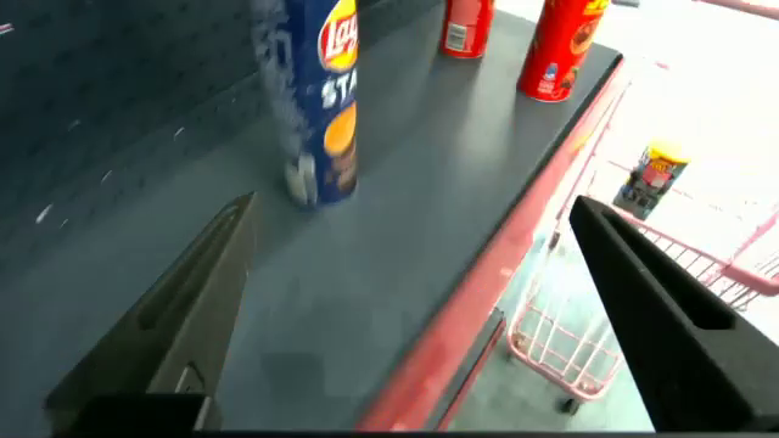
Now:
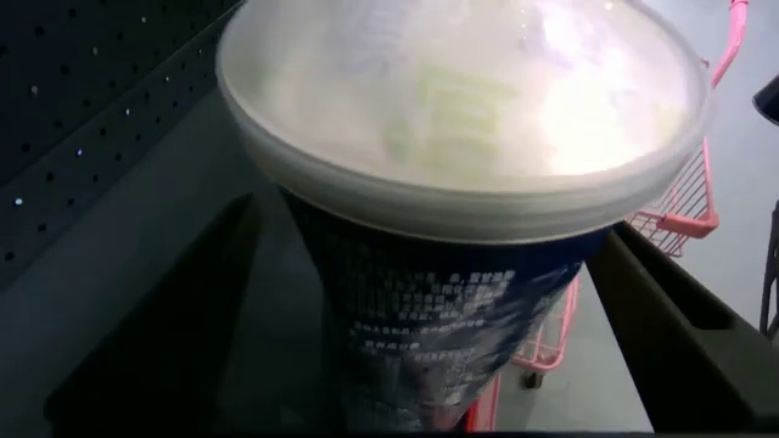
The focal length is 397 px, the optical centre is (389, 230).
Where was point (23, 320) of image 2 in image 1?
[210, 168]
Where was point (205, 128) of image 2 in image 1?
hidden
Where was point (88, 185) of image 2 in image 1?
[259, 101]
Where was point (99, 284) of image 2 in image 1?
[252, 160]
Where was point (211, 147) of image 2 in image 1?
hidden
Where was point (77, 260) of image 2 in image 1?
[243, 144]
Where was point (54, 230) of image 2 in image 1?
[235, 123]
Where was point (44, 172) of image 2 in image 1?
[240, 86]
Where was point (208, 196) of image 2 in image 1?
hidden
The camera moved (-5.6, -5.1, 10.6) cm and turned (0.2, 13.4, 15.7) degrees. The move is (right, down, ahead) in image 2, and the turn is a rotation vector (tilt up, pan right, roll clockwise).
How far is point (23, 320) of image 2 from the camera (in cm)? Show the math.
In image 1: (210, 168)
Lens distortion: small
Corrected for the turn = (210, 168) rotated by (-0.2, -13.4, -15.7) degrees = (71, 233)
Shift in y = 233 - 320 = -87 px
Pixels from centre = 233 - 230 = 3 px
Depth = (focal length * move down - pixels from centre * move ahead) / shift = (397 * (-5.1) - 3 * 10.6) / (-87) = (-2024.7 - 31.8) / (-87) = -2056.5 / (-87) = 23.6 cm
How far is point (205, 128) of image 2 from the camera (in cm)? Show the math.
In image 1: hidden, so can't triangulate
Depth by eye ~ 35.9 cm
